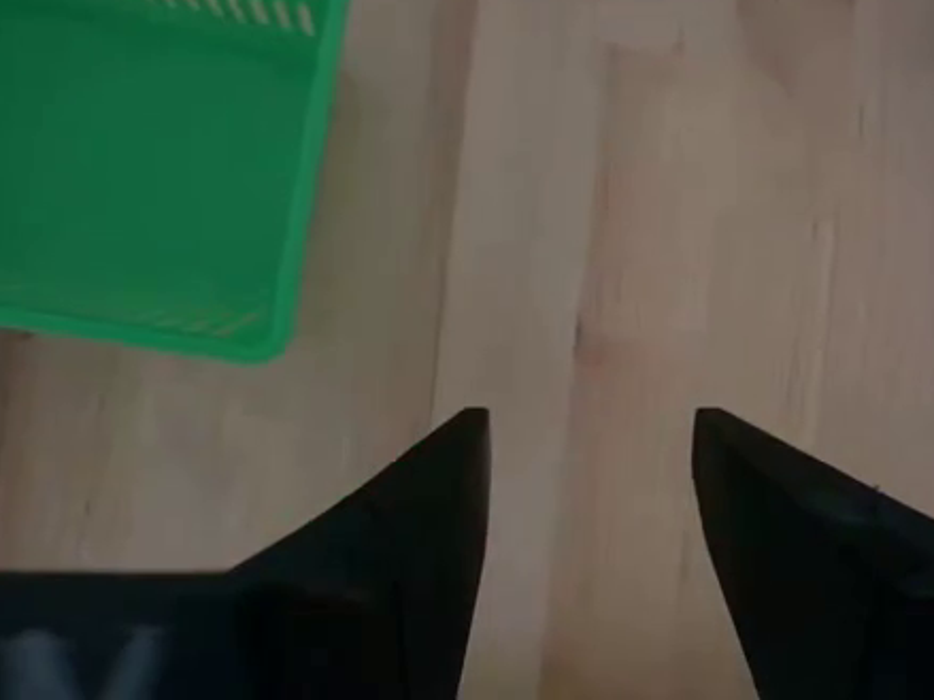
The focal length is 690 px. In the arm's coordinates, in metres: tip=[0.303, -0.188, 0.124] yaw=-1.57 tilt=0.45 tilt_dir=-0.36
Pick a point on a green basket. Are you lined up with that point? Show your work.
Green basket: pixel (94, 71)
Spot straight below the gripper: (506, 406)
Error right in the image ≈ -0.128 m
Error up in the image ≈ 0.103 m
Image right, in the arm's axes = (cos(yaw), sin(yaw)) = (cos(-1.57), sin(-1.57)) = (0.001, -1.000)
Image up, in the arm's axes = (-sin(yaw), cos(yaw)) = (1.000, 0.001)
Move = error right * image right + error up * image up = -0.128 * (0.001, -1.000) + 0.103 * (1.000, 0.001) = (0.103, 0.128) m
New position = tip + move = (0.303, -0.188) + (0.103, 0.128) = (0.406, -0.060) m
Length of the move = sqrt(0.103^2 + 0.128^2) = 0.164 m
Lined up (within 0.02 m)? 0.164 >= 0.02, so no
